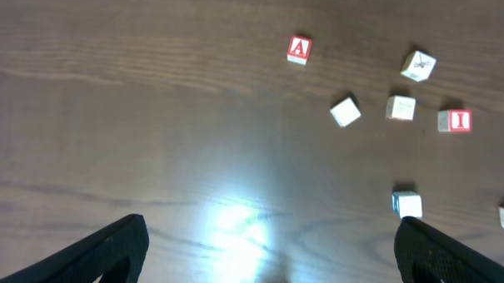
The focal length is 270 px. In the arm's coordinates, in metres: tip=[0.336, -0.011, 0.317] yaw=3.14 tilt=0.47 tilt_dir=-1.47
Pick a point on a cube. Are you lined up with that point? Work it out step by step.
Cube: pixel (401, 104)
Spot straight below the gripper: (278, 158)
Error right in the image ≈ 0.173 m
Error up in the image ≈ 0.081 m
Image right, in the arm's axes = (cos(yaw), sin(yaw)) = (cos(3.14), sin(3.14)) = (-1.000, 0.002)
Image up, in the arm's axes = (-sin(yaw), cos(yaw)) = (-0.002, -1.000)
Move = error right × image right + error up × image up = 0.173 × (-1.000, 0.002) + 0.081 × (-0.002, -1.000) = (-0.173, -0.081) m
New position = tip + move = (0.336, -0.011) + (-0.173, -0.081) = (0.163, -0.092) m
Length of the move = √((-0.173)² + (-0.081)²) = 0.191 m
Lined up (within 0.02 m)? 0.191 ≥ 0.02, so no
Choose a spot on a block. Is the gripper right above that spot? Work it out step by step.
Block: pixel (419, 65)
Spot straight below the gripper: (278, 158)
Error right in the image ≈ 0.198 m
Error up in the image ≈ 0.137 m
Image right, in the arm's axes = (cos(yaw), sin(yaw)) = (cos(3.14), sin(3.14)) = (-1.000, 0.002)
Image up, in the arm's axes = (-sin(yaw), cos(yaw)) = (-0.002, -1.000)
Move = error right × image right + error up × image up = 0.198 × (-1.000, 0.002) + 0.137 × (-0.002, -1.000) = (-0.198, -0.137) m
New position = tip + move = (0.336, -0.011) + (-0.198, -0.137) = (0.138, -0.148) m
Length of the move = √((-0.198)² + (-0.137)²) = 0.241 m
Lined up (within 0.02 m)? 0.241 ≥ 0.02, so no
